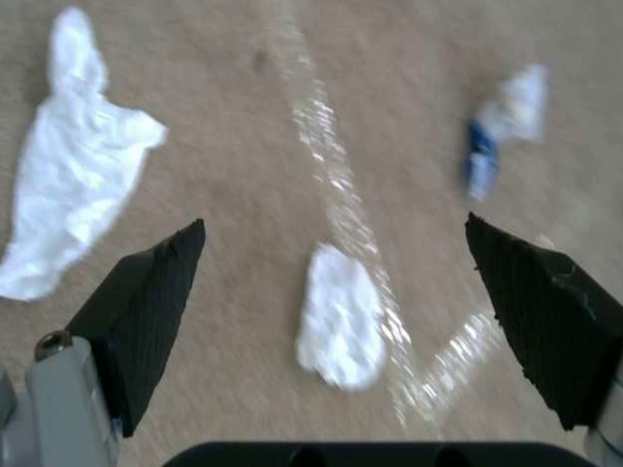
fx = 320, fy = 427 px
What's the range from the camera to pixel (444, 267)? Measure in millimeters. 378 mm.
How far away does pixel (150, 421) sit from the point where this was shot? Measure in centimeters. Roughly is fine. That's 23 cm.
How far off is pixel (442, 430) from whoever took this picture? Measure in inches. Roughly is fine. 14 in from the camera.
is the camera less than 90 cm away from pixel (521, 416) Yes.
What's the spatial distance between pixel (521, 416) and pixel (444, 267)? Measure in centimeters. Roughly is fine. 19 cm or so.
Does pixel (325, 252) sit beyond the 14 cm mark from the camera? Yes.
